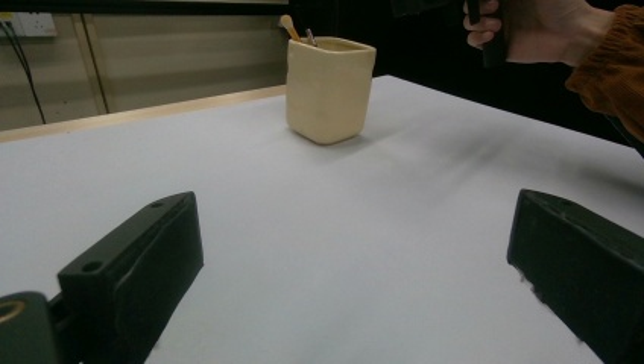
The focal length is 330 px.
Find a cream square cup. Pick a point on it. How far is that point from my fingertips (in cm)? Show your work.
Where the fingertips would meet: at (352, 201), depth ≈ 11.2 cm
Cream square cup: at (330, 75), depth ≈ 34.9 cm
Ahead = object depth - fingertip depth = 34.9 - 11.2 = 23.7 cm
Right of the fingertips ≈ -0.1 cm
Down from the fingertips ≈ -12.0 cm
Total distance = √(ahead² + right² + down²) = √(23.7² + (-0.1)² + (-12.0)²) = 26.6 cm
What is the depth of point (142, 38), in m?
1.319
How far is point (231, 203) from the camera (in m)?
0.287
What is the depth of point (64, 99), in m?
1.215
